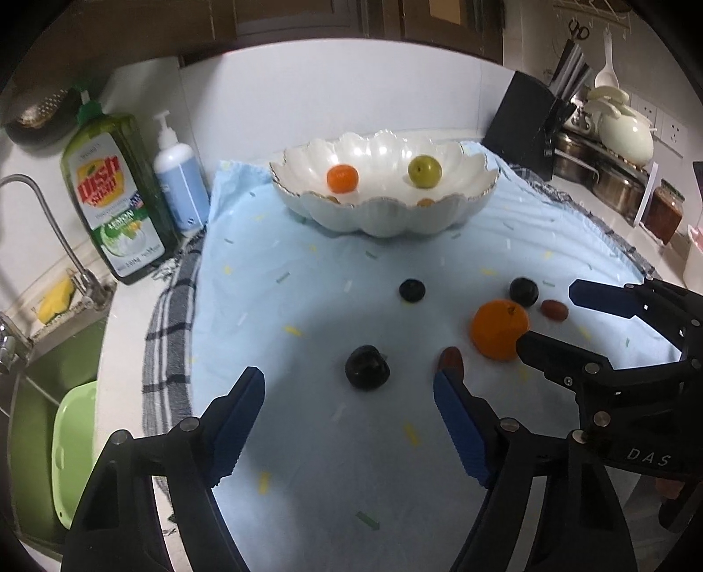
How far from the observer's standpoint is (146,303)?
0.812ft

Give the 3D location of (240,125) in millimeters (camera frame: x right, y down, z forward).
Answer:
(-160, -257, 318)

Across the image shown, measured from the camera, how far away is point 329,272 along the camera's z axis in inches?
9.80

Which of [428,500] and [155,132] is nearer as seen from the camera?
[428,500]

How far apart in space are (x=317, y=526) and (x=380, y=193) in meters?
0.372

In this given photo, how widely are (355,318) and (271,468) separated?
0.417 ft

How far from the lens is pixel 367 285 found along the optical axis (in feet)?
0.772

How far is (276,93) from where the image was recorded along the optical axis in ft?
1.006

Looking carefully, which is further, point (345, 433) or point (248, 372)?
point (345, 433)

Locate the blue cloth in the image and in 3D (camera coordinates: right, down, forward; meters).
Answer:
[308, 462], at (-0.024, 0.096, 0.137)

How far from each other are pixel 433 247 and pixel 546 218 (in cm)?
21.9

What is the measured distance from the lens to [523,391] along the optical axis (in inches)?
6.09

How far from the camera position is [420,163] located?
12.98 inches

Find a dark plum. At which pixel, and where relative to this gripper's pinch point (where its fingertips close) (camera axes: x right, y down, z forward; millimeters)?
(367, 368), offset (12, 8, 32)

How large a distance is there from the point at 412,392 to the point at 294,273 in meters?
0.151

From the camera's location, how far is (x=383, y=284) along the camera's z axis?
235mm

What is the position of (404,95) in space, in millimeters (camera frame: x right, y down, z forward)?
(105, -375, 387)

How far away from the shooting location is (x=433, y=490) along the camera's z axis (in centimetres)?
12.0

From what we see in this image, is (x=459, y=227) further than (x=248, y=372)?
Yes
